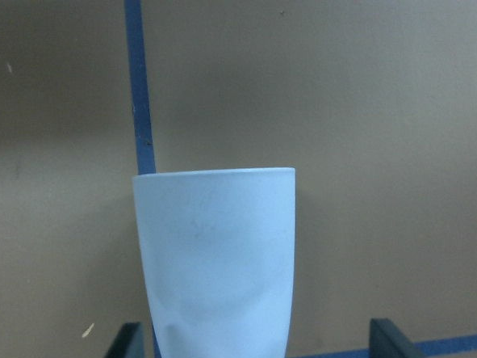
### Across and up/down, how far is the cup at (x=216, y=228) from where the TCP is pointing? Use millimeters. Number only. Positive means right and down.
(-16, -45)

